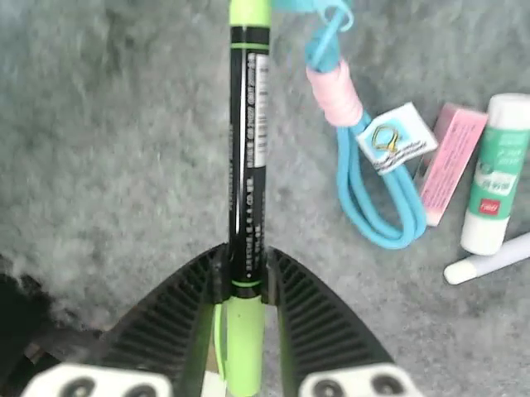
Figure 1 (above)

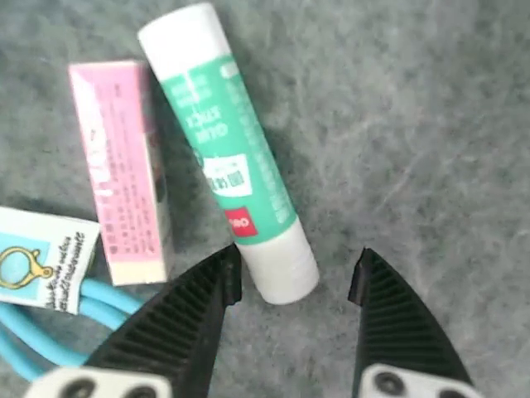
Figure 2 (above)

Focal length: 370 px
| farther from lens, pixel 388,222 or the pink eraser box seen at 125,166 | Pixel 388,222. |
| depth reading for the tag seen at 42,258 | 4 inches. |
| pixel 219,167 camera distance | 4 inches. |
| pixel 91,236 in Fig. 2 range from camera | 4 inches. |
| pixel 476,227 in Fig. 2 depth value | 5 inches. |
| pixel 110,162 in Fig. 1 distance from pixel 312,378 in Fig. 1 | 6 inches. |
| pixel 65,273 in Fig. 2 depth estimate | 4 inches. |
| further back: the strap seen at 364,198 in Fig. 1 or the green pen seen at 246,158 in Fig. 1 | The strap. |
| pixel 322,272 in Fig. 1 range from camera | 9 inches. |
